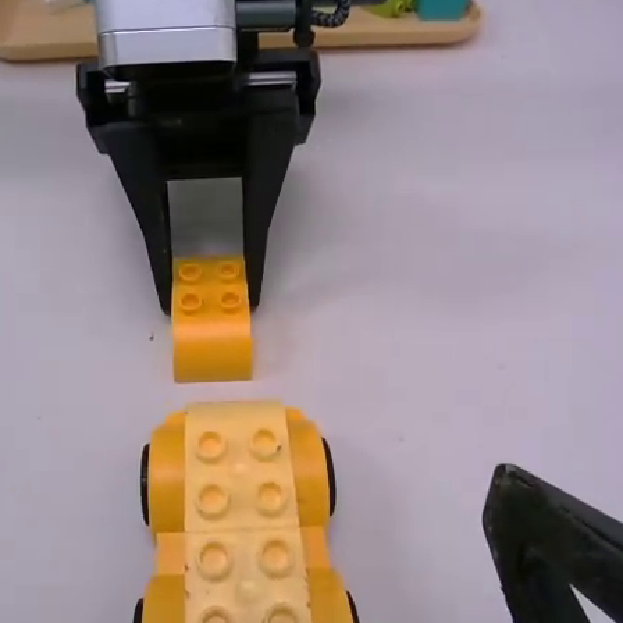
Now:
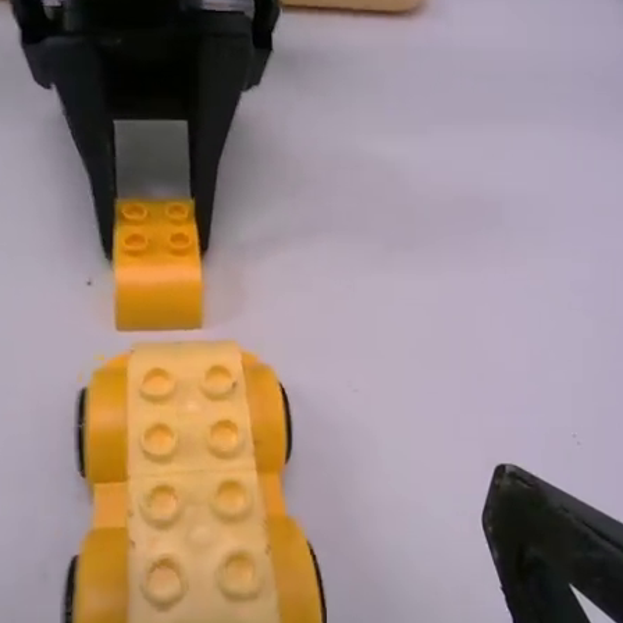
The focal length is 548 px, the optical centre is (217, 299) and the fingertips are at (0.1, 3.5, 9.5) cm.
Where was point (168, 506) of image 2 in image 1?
[219, 562]
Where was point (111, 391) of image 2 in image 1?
[170, 450]
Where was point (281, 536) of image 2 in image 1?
[322, 589]
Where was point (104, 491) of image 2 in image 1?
[166, 539]
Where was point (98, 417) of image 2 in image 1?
[158, 474]
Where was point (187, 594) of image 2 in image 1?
out of view
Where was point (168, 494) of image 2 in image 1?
[219, 550]
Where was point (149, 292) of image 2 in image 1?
[204, 348]
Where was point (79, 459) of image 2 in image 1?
[144, 507]
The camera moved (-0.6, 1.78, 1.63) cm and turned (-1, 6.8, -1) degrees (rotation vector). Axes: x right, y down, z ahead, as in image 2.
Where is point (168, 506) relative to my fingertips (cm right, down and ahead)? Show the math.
Same point in image 1: (219, 562)
Lens distortion: small
Corrected for the turn = (219, 562) rotated by (1, -6.8, 1) degrees = (149, 552)
Disparity in y = 552 − 506 = 46 px
Pixels from centre = 552 − 299 = 253 px
Depth = (focal length × move down − pixels from centre × move ahead) ÷ disparity = (548 × 1.78 − 253 × 1.63) ÷ 46 = (975.44 − 412.39) ÷ 46 = 563.05 ÷ 46 = 12.2 cm
Right of the camera = (x − centre x) × depth ÷ focal length = (168 − 217) × 12.2 ÷ 548 = -1.1 cm
Down from the camera = (y − centre y) × depth ÷ focal length = (506 − 299) × 12.2 ÷ 548 = 4.6 cm
Offset = (right, down, depth) − fingertips = (-1.1, 4.6, 12.2) − (0.1, 3.5, 9.5) = (-1.2, 1.1, 2.7) cm
Is that point where the fingertips would close? no
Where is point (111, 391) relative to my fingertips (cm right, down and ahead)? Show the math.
Same point in image 1: (170, 450)
Lens distortion: small
Corrected for the turn = (170, 450) rotated by (1, -6.8, 1) degrees = (101, 441)
Disparity in y = 441 − 391 = 50 px
Pixels from centre = 441 − 299 = 142 px
Depth = (focal length × move down − pixels from centre × move ahead) ÷ disparity = (548 × 1.78 − 142 × 1.63) ÷ 50 = (975.44 − 231.46) ÷ 50 = 743.98 ÷ 50 = 14.9 cm
Right of the camera = (x − centre x) × depth ÷ focal length = (111 − 217) × 14.9 ÷ 548 = -2.9 cm
Down from the camera = (y − centre y) × depth ÷ focal length = (391 − 299) × 14.9 ÷ 548 = 2.5 cm
Offset = (right, down, depth) − fingertips = (-2.9, 2.5, 14.9) − (0.1, 3.5, 9.5) = (-3.0, -1.0, 5.4) cm
Is that point where the fingertips would close? no
